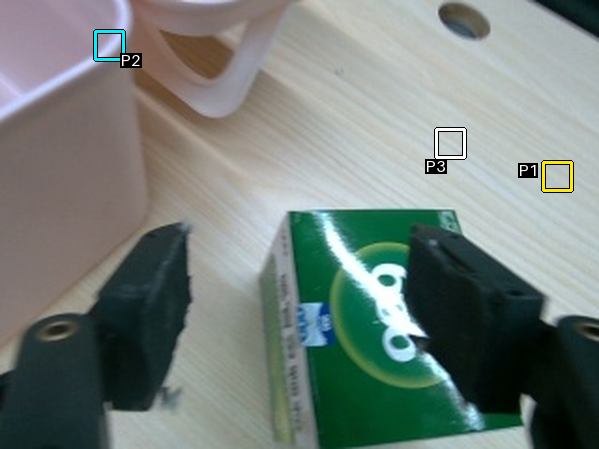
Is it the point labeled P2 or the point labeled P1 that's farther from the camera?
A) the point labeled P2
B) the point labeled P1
B) the point labeled P1
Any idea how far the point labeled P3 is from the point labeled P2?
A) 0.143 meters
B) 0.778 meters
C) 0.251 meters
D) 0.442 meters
C) 0.251 meters
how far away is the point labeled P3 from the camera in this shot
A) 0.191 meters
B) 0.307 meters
B) 0.307 meters
